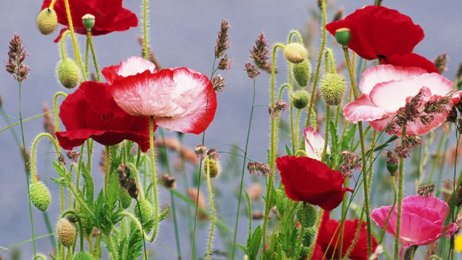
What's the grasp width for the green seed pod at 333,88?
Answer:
0.6in
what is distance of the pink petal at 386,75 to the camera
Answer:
23.9in
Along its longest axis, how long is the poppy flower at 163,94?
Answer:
2.8in
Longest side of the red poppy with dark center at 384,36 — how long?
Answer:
3.0in
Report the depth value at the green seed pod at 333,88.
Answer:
23.7in
